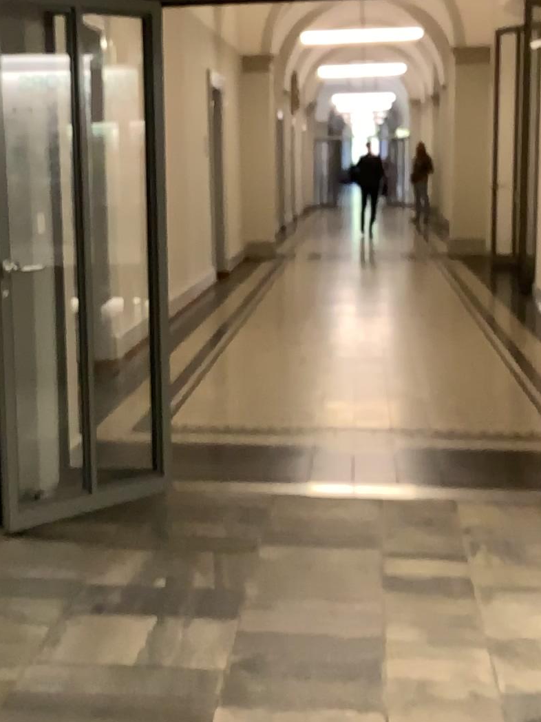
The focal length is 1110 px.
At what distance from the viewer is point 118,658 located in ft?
10.8

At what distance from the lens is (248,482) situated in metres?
4.81

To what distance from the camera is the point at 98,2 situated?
429 cm

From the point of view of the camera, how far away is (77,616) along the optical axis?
3.58 m

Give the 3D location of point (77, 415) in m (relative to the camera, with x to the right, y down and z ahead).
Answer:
(-0.79, 0.22, 4.53)

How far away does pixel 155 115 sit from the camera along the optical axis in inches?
180

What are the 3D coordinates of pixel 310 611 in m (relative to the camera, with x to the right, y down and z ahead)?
(0.12, 0.80, 3.62)

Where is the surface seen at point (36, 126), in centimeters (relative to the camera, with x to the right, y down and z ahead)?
(-89, -89, 413)

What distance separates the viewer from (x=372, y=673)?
126 inches

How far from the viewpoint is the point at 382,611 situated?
3.62m

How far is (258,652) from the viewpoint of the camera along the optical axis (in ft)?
10.9

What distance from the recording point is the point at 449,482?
4.79 m
